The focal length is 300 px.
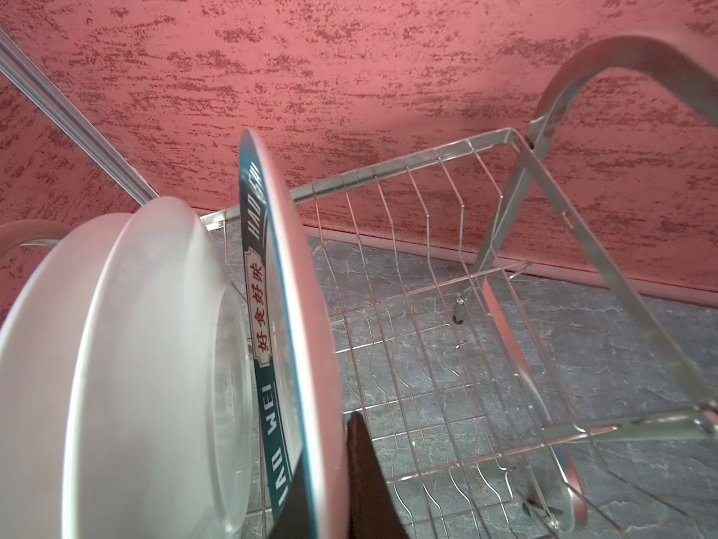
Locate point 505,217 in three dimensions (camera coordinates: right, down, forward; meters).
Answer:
(0.120, -0.041, 0.265)

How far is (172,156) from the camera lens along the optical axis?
55.4cm

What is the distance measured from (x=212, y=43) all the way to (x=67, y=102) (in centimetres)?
39.0

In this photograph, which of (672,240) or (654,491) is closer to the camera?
(654,491)

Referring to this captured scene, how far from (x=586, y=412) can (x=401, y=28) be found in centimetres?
48.5

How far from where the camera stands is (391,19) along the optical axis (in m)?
0.281

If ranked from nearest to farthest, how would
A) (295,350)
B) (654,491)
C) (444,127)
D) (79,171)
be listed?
(295,350) → (444,127) → (654,491) → (79,171)

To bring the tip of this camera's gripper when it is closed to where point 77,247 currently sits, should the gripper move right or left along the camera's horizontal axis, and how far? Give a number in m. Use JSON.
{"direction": "left", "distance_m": 0.083}

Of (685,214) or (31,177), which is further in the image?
(31,177)

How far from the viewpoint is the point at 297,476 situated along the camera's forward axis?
0.226 feet

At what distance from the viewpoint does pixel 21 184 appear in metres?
0.472

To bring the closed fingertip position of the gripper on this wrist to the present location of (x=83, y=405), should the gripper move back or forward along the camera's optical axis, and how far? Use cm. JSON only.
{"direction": "back", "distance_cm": 3.0}

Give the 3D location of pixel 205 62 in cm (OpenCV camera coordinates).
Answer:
(-19.6, -24.6, 36.2)

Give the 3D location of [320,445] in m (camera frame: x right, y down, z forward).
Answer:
(-0.008, 0.033, 0.062)

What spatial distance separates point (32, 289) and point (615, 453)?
56.3 centimetres

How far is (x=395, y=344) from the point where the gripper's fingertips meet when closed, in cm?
40.9

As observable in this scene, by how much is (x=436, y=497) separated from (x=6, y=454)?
0.450m

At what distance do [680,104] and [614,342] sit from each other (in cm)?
29.7

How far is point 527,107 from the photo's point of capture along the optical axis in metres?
0.325

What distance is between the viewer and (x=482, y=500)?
398 millimetres

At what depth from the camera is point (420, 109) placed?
35.1 centimetres

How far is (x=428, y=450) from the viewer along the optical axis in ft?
1.401

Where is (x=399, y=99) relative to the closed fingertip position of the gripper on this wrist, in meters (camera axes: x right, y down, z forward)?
(0.053, -0.229, 0.251)

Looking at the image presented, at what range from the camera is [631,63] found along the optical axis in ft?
0.442

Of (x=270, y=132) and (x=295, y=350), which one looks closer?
(x=295, y=350)

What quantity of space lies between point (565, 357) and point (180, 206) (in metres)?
0.520

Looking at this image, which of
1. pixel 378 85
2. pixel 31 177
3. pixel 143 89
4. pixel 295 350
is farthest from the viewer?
pixel 31 177
